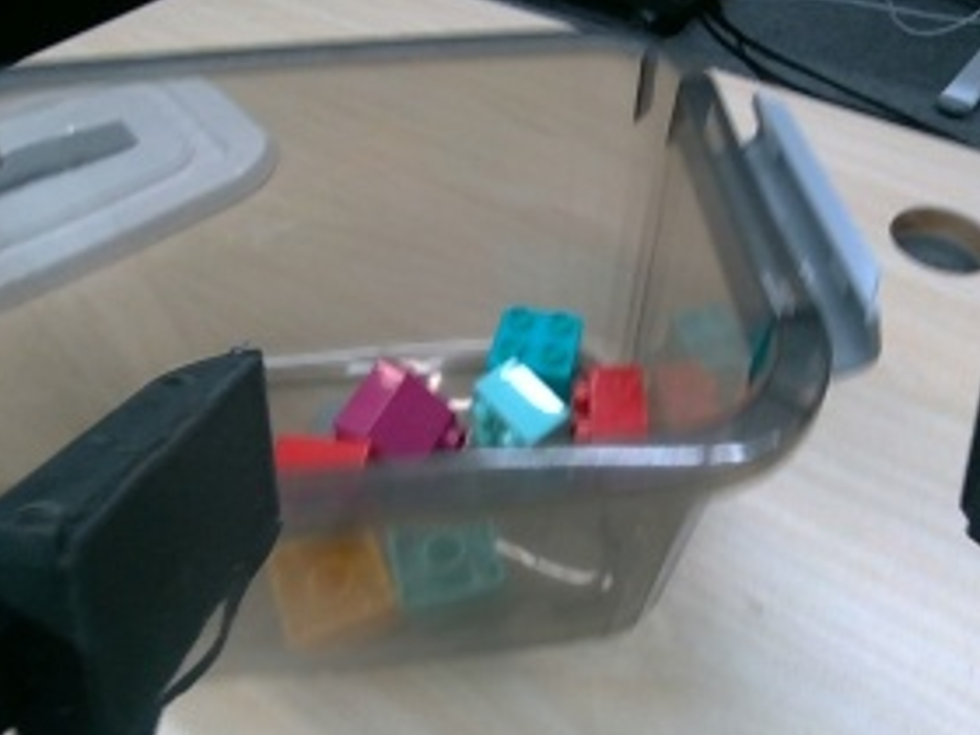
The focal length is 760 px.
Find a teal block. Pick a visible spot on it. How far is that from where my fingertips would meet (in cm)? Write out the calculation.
Where the fingertips would meet: at (607, 386), depth ~ 11.2 cm
Teal block: at (442, 558), depth ~ 17.2 cm
Forward = object depth - fingertip depth = 17.2 - 11.2 = 6.0 cm
Right of the fingertips ~ -3.2 cm
Down from the fingertips ~ 4.3 cm
Distance = sqrt(forward**2 + right**2 + down**2) = sqrt(6.0**2 + (-3.2)**2 + 4.3**2) = 8.0 cm
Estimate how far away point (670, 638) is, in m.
0.24
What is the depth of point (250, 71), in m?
0.24
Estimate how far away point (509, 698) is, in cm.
22.8
